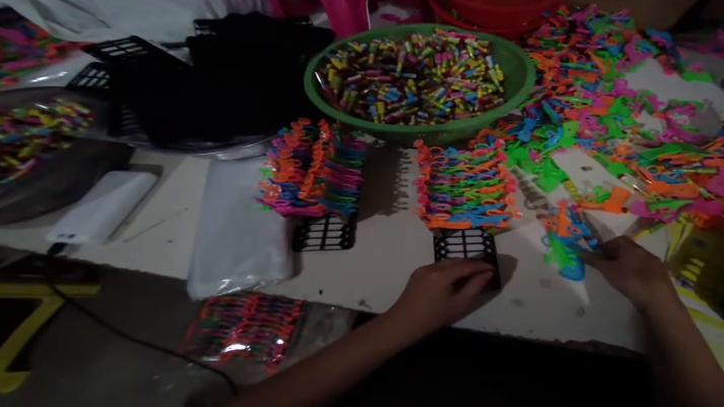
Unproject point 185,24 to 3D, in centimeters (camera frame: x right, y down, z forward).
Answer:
(-33.4, -45.4, 64.9)

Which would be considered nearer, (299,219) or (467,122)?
(467,122)

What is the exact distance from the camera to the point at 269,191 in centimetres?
40.0

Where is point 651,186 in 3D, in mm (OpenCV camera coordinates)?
(430, -27, 400)

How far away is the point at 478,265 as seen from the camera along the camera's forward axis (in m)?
0.344

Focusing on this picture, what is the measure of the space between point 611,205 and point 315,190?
415 millimetres

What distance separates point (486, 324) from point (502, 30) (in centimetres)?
62.7

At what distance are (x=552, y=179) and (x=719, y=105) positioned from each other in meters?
0.421

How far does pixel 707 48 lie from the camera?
1.691 ft

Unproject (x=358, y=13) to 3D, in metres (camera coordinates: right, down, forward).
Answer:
(-0.013, -0.473, 0.563)

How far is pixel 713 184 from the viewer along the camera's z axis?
361mm

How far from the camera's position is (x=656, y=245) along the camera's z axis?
37.7cm

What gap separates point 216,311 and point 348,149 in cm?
72.0

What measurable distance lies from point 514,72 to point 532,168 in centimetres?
21.7

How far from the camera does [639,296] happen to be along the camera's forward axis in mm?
291

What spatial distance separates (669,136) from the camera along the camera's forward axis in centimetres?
43.8

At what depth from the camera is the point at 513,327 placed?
384mm

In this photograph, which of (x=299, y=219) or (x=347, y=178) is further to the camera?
(x=299, y=219)

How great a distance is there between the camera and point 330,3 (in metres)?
0.564

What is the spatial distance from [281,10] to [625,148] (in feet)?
2.630
